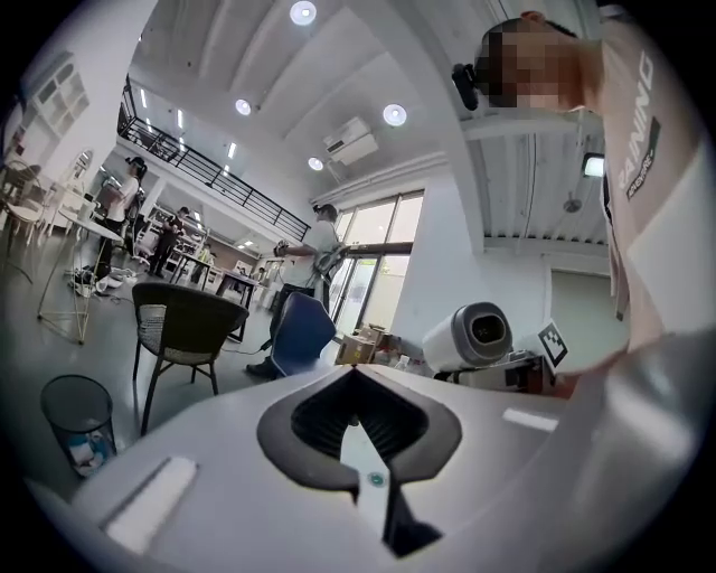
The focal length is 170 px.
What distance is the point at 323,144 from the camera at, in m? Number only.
4.76
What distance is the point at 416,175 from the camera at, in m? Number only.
4.03
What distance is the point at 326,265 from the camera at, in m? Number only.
1.47
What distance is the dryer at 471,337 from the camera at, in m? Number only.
0.15
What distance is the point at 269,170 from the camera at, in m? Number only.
5.01
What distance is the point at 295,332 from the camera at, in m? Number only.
0.95
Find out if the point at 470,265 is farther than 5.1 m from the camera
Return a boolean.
False
